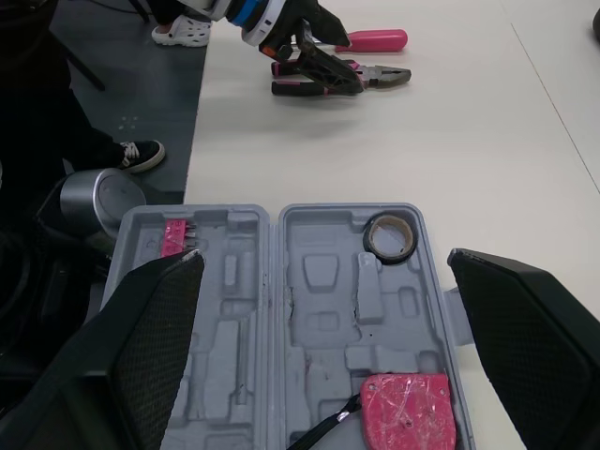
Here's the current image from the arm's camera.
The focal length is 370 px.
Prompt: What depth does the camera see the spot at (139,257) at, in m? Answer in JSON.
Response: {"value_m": 0.297}

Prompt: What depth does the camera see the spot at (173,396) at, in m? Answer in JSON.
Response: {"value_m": 0.077}

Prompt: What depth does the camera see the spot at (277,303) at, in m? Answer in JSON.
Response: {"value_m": 0.272}

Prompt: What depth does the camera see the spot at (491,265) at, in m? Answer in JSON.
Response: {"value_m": 0.082}

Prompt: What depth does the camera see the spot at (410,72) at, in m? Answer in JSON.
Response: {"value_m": 0.403}

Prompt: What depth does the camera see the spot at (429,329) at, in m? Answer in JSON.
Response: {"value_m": 0.270}

